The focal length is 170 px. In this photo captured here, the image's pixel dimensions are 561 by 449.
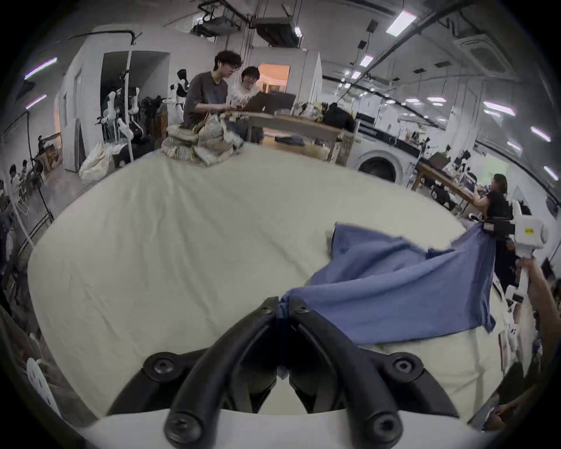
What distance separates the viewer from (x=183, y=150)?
1.870 ft

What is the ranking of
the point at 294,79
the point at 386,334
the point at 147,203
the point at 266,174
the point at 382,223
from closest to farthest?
the point at 386,334 < the point at 147,203 < the point at 382,223 < the point at 266,174 < the point at 294,79

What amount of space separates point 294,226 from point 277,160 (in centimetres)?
45.7

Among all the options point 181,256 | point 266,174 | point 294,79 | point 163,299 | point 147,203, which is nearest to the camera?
point 163,299

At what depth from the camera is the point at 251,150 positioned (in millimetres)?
768

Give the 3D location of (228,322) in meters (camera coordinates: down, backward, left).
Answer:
(0.130, -0.191, 0.069)

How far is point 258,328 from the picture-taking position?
0.244 ft

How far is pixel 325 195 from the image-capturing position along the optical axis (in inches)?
20.11

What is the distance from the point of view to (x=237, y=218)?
0.349 meters

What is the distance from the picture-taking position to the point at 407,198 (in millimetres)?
697

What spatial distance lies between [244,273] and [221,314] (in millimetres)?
76

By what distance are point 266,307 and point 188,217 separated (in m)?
0.306

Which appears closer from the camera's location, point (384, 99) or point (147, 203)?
point (147, 203)

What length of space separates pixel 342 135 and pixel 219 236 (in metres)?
1.167

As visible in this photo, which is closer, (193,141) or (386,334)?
(386,334)

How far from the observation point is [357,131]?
101.2 cm

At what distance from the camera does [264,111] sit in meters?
1.207

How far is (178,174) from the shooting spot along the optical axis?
46.0 centimetres

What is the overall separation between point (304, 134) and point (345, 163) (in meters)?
0.399

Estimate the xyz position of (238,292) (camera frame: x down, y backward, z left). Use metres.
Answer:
(0.099, -0.227, 0.062)

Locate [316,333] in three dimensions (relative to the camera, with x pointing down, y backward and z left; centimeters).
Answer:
(5.1, -6.7, -1.7)

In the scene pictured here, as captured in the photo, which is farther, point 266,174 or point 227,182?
point 266,174

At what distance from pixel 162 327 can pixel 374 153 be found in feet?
4.715
